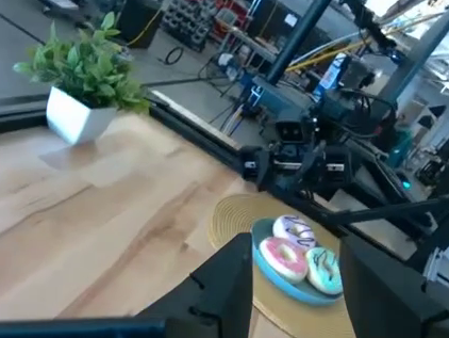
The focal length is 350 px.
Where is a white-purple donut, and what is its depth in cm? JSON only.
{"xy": [292, 228], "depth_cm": 55.5}
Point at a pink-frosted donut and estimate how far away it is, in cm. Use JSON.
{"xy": [282, 254], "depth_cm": 49.6}
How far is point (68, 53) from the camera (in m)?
0.425
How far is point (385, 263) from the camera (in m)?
0.085
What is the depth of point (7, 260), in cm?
28.0
